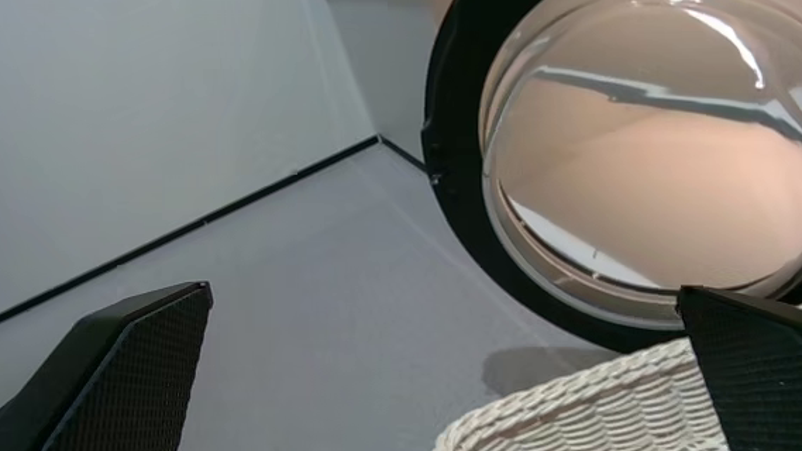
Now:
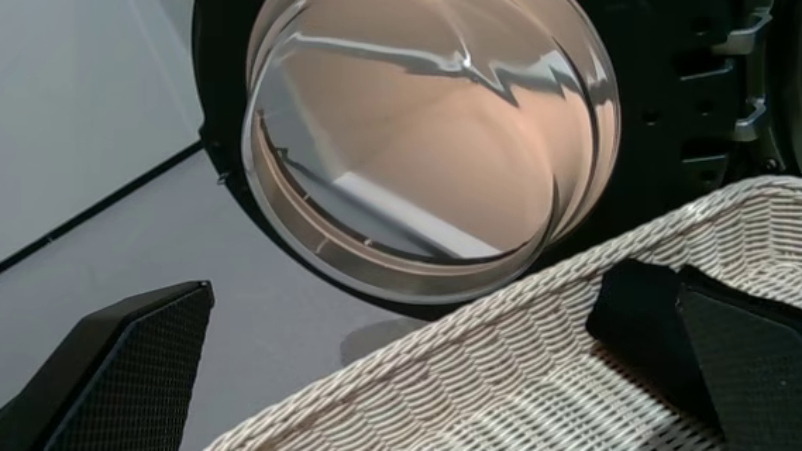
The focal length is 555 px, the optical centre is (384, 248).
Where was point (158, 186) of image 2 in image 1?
[307, 187]
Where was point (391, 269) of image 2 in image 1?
[595, 289]
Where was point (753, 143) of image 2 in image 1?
out of view
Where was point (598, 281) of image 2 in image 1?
out of view
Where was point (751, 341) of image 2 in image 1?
on the gripper
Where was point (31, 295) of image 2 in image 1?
[186, 269]
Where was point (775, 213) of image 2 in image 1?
out of view
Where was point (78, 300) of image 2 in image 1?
[227, 280]
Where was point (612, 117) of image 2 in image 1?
out of view
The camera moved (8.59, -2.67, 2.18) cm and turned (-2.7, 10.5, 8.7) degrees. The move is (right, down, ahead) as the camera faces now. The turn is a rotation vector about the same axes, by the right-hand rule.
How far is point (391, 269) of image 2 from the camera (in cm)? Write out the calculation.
Same point in image 1: (595, 289)
Lens distortion: small
Without the rotation = (595, 289) rotated by (2.7, -10.5, -8.7) degrees = (487, 238)
Disparity in x = 487 − 391 = 96 px
Pixels from centre = 487 − 384 = 103 px
Depth = (focal length × move right − pixels from centre × move ahead) / disparity = (555 × 8.59 − 103 × 2.18) / 96 = (4767.45 − 224.54) / 96 = 4542.91 / 96 = 47.3 cm
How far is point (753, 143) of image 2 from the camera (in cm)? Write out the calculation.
Same point in image 1: out of view, so can't triangulate
Estimated depth ≈ 36.0 cm
